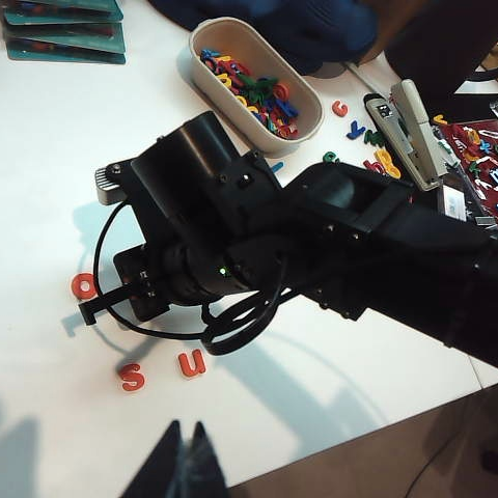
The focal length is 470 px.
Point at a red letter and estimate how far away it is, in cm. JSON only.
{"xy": [130, 374], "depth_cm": 42.6}
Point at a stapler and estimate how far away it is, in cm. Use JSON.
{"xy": [415, 145], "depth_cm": 67.0}
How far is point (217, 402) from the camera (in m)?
0.45
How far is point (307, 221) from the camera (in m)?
0.23
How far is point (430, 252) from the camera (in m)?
0.21
